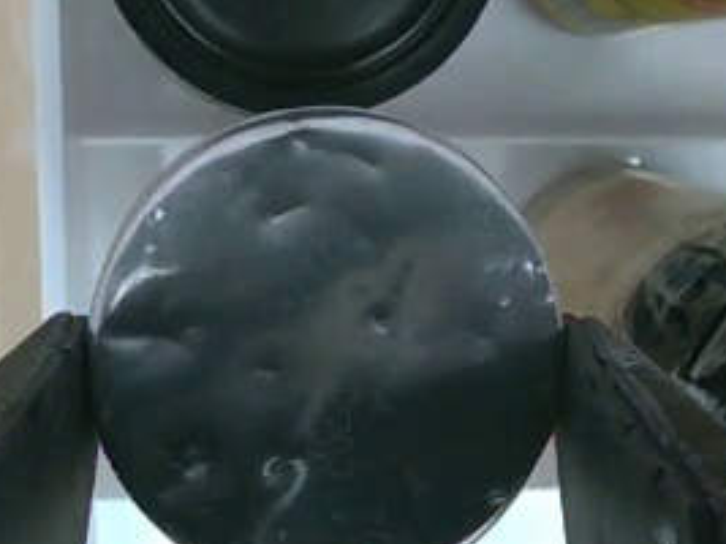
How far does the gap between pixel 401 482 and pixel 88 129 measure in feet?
0.552

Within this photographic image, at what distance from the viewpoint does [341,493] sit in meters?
0.136

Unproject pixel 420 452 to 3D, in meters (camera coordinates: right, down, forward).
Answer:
(0.006, 0.020, 0.136)

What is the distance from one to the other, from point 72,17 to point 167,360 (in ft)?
0.537

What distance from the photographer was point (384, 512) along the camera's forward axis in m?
0.137

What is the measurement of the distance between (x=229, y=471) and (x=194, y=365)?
0.013 meters

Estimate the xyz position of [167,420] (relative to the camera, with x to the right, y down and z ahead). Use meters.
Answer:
(-0.022, 0.016, 0.132)

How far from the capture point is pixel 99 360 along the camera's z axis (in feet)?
0.429

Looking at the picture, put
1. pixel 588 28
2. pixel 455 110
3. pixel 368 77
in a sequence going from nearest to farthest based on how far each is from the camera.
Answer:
pixel 368 77
pixel 588 28
pixel 455 110

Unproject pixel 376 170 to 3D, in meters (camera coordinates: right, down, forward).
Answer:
(0.001, -0.011, 0.130)

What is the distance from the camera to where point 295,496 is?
0.444 ft

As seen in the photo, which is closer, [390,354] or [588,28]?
[390,354]

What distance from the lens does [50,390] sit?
0.117 metres

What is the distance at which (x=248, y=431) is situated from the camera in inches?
5.26

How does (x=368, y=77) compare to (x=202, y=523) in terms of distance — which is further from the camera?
(x=368, y=77)

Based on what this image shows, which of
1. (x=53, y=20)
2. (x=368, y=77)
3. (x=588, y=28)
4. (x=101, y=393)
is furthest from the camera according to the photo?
(x=588, y=28)

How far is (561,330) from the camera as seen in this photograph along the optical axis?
0.445 feet

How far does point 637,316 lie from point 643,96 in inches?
4.08

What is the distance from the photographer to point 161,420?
132 mm

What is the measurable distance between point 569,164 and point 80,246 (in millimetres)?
121

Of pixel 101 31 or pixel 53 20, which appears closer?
pixel 53 20

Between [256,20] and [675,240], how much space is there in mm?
87

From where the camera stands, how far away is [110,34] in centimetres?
27.4
